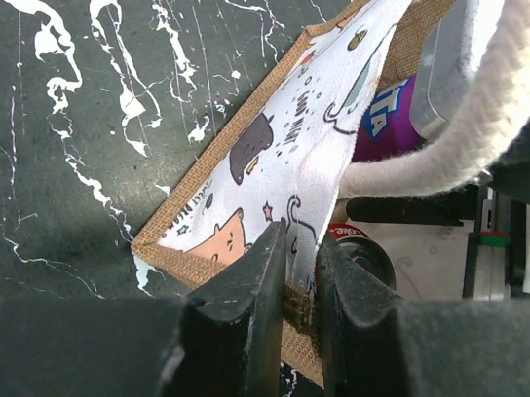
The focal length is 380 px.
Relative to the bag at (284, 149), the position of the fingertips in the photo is lower.
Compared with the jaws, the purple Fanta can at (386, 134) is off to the right.
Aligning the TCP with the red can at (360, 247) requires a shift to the right.
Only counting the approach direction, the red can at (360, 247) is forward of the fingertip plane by 2 cm.
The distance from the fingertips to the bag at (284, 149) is 4 cm.
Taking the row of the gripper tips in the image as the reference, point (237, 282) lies below it.
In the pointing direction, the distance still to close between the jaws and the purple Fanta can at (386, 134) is 10 cm.
